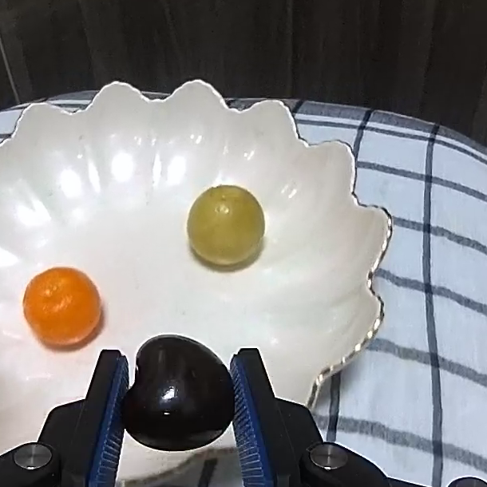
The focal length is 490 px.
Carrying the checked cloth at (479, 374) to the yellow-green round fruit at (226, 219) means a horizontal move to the left in the frame.
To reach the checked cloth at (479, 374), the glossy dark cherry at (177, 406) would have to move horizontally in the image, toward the right.
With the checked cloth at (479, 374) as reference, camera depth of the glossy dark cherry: closer.
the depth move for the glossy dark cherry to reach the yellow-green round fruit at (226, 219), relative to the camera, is farther
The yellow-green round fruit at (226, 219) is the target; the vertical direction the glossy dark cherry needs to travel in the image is up.
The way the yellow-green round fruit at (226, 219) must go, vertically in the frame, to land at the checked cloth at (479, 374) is down.
